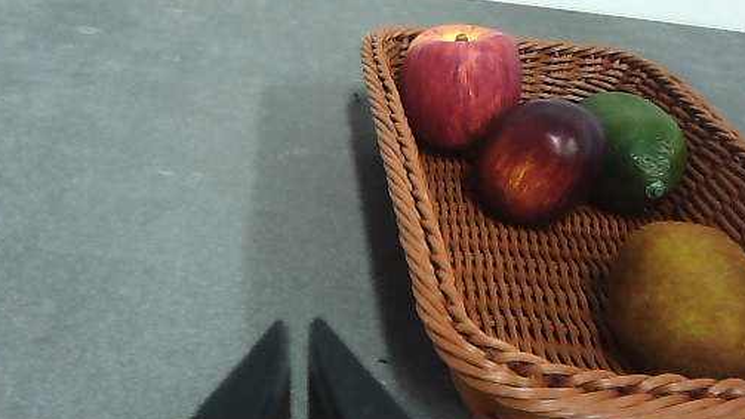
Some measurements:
If a scanner moves across this frame left to right, which of the red apple or the green fruit at [633, 148] gets scanned earlier?
the red apple
If you listed the objects in the order a Hebrew reader scans a line, which comes first, the dark red fruit at [536, 160] or the yellow-brown fruit?
the yellow-brown fruit
Which sideways nudge to the dark red fruit at [536, 160] is the risky one with the yellow-brown fruit nearby, right or left from the camera's view?
right
Should I tell a person facing the camera to turn to their left from the red apple to find the green fruit at [633, 148]?
yes
Cutting a taut straight cable from the camera to each object, which object, the yellow-brown fruit or the red apple, gets the shorter cable?
the yellow-brown fruit
